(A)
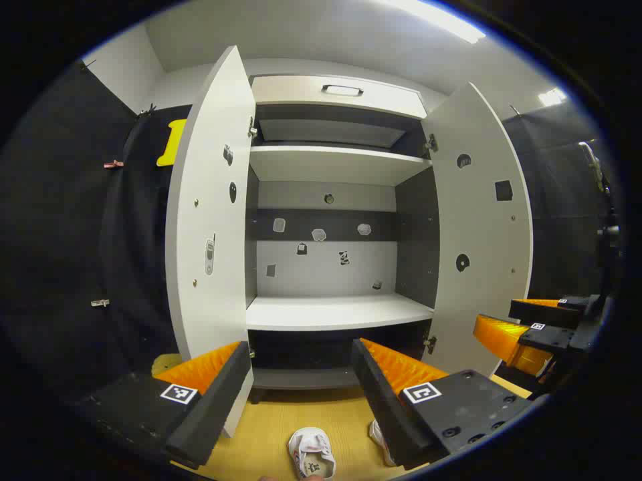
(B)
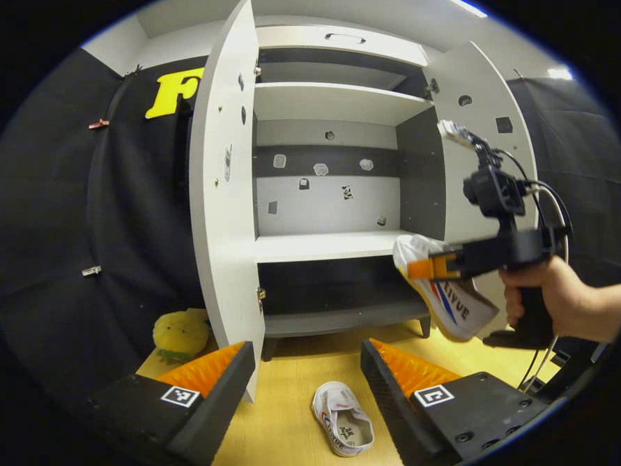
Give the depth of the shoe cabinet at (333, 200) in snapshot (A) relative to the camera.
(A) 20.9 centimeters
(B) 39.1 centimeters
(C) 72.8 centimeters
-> C
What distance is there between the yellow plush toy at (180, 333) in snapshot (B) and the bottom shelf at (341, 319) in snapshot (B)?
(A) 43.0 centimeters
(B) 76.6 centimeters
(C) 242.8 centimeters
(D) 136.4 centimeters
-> A
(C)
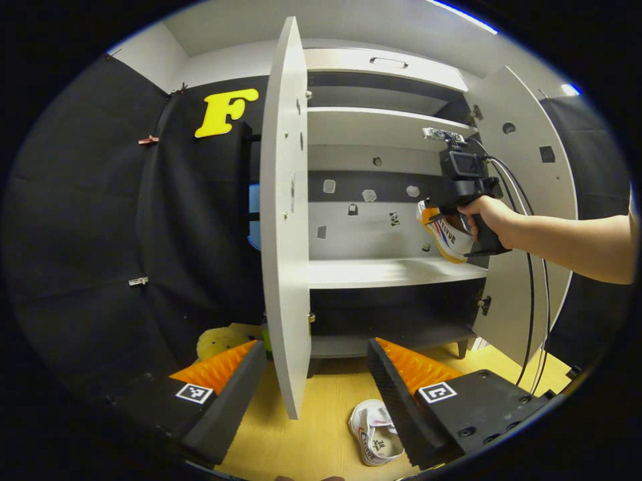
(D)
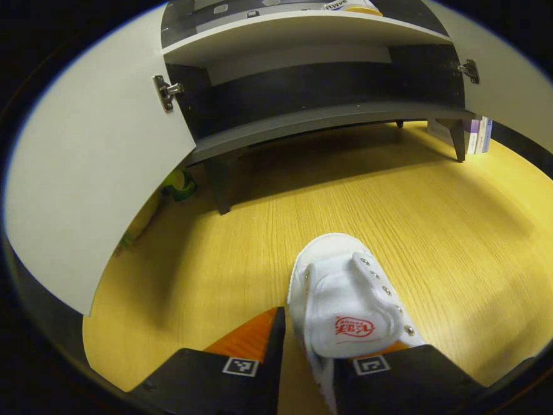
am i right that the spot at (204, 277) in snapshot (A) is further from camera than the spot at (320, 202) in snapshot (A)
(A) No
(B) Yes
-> A
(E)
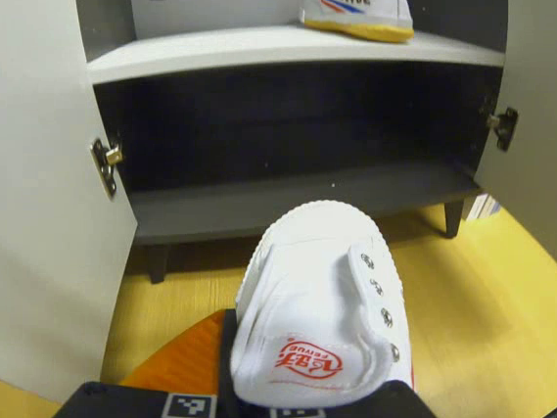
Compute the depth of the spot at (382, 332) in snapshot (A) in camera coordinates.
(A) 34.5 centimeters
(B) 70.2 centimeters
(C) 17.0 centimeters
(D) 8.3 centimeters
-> B
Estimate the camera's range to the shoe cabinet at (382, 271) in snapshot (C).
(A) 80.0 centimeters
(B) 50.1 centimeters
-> B
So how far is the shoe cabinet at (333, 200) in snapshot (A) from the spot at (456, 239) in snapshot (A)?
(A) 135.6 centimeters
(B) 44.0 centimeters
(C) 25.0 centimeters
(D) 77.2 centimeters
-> B
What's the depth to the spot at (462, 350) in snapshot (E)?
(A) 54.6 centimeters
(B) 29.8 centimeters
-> B
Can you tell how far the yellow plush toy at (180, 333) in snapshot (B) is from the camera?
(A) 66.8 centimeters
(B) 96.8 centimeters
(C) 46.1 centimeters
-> C
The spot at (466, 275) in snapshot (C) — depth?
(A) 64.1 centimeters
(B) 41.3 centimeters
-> B
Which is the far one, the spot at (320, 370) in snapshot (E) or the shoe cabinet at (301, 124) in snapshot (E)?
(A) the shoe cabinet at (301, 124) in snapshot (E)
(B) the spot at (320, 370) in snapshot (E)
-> A
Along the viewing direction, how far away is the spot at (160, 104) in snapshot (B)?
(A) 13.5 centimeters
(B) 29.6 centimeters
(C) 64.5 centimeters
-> C
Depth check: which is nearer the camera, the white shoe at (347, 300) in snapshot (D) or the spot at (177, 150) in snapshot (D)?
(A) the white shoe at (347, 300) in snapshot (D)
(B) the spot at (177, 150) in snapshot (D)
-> A
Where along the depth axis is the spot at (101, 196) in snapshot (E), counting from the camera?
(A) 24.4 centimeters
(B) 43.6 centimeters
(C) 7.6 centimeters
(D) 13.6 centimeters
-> A
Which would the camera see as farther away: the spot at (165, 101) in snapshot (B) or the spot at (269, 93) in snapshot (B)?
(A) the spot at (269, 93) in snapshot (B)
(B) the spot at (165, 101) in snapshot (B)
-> B
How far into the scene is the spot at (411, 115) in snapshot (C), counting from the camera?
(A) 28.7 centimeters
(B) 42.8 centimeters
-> B
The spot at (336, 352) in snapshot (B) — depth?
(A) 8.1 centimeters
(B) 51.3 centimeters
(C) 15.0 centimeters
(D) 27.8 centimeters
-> B
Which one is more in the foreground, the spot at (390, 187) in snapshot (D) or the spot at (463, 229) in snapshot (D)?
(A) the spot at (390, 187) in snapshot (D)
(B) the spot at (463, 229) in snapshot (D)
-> B
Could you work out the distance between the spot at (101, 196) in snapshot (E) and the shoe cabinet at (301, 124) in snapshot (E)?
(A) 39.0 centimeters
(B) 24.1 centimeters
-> A
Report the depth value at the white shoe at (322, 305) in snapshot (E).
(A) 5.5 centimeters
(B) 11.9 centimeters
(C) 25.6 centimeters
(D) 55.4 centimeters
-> B
